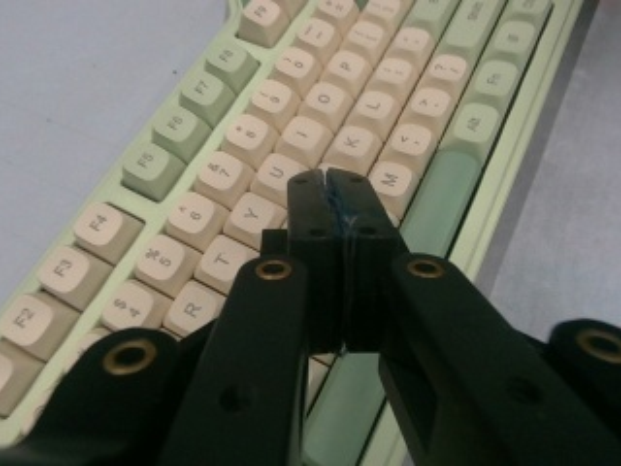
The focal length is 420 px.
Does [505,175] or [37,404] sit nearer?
[37,404]

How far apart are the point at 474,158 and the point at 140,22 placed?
0.700ft

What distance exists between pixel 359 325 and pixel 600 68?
19.0cm

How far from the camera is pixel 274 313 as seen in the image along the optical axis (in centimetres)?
6.7

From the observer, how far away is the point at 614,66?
0.196 metres

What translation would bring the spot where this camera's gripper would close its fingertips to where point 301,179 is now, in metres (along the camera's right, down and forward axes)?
(-0.005, -0.010, 0.007)

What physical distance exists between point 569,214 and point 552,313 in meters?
0.042

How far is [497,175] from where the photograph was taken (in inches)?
6.12

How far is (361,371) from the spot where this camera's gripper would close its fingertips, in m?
0.051

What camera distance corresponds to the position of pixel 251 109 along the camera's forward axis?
16.5 cm

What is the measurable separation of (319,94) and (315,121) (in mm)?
12

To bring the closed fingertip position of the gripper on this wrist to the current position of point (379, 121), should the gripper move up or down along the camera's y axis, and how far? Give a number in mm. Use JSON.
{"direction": "up", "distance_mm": 38}

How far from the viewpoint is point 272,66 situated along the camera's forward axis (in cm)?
17.7

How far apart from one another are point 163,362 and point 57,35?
27.4cm

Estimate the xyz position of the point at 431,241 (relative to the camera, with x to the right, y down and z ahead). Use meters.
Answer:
(0.040, 0.003, 0.140)

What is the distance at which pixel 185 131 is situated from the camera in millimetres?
160

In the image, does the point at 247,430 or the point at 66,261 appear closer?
the point at 247,430

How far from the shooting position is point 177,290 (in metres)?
0.140

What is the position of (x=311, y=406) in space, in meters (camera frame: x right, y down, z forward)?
(0.000, 0.052, 0.126)

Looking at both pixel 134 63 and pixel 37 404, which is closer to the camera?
pixel 37 404

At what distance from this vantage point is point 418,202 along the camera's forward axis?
5.78 inches

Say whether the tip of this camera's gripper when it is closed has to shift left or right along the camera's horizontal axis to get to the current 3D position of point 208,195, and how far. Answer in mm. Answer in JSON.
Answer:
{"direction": "left", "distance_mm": 40}

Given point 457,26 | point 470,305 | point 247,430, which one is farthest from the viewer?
point 457,26

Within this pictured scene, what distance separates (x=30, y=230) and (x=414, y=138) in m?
0.178

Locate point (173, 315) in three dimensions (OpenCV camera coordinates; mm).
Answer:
(-44, 27, 135)

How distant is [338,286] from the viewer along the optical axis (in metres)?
0.090

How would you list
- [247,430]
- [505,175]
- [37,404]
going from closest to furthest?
[247,430] → [37,404] → [505,175]
